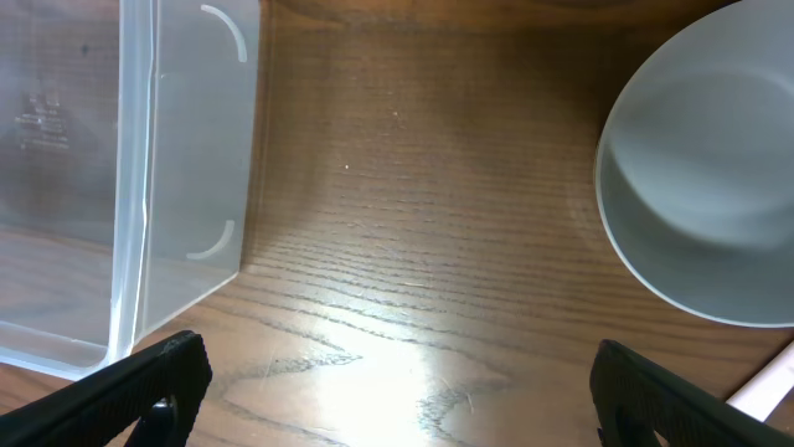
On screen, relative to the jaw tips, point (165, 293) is higher.
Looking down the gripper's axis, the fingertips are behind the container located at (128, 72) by 3.2 inches.
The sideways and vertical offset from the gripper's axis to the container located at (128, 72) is 3.8 inches to the left and 2.4 inches up.
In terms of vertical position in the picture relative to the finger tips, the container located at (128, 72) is further up.
